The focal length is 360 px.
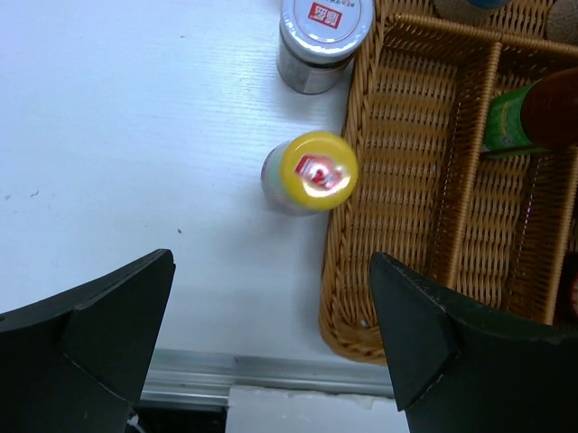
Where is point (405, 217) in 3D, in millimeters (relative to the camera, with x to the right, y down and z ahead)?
(116, -2, 333)

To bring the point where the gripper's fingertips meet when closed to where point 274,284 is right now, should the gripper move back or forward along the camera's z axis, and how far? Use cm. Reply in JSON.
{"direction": "forward", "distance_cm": 19.1}

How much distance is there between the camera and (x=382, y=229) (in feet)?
1.091

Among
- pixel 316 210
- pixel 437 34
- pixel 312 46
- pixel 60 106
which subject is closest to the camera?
pixel 316 210

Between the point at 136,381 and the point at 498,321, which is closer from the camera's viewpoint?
the point at 498,321

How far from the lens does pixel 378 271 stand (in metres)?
0.135

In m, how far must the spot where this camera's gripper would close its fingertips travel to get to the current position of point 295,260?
0.192

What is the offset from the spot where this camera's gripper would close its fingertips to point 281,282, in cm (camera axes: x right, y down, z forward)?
(0.5, 4.4, 19.1)

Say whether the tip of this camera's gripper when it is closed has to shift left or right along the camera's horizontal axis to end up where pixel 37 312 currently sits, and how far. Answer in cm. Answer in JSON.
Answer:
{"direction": "left", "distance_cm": 5.2}

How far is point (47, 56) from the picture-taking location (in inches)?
12.34

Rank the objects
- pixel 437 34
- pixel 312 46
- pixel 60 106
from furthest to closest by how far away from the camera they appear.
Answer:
pixel 60 106 > pixel 437 34 > pixel 312 46

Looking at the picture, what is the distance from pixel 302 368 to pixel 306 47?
0.288 m

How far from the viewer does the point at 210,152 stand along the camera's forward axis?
12.86 inches

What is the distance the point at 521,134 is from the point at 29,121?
0.408 m

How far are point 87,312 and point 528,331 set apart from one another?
3.82 inches

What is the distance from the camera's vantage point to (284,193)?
0.489ft

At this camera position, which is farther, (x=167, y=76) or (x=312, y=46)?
(x=167, y=76)

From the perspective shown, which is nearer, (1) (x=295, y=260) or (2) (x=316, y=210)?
(2) (x=316, y=210)

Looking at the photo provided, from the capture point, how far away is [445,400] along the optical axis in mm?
79

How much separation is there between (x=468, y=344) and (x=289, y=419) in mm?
331

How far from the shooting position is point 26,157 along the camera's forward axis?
32.1cm

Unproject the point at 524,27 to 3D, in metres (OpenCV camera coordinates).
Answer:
(0.222, -0.177, 0.322)

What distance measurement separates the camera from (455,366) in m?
0.074

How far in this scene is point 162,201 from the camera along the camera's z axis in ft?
1.079

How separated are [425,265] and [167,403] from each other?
28.5 centimetres

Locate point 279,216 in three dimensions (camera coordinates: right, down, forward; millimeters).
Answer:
(-2, -3, 334)

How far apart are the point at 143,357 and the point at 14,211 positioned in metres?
0.291
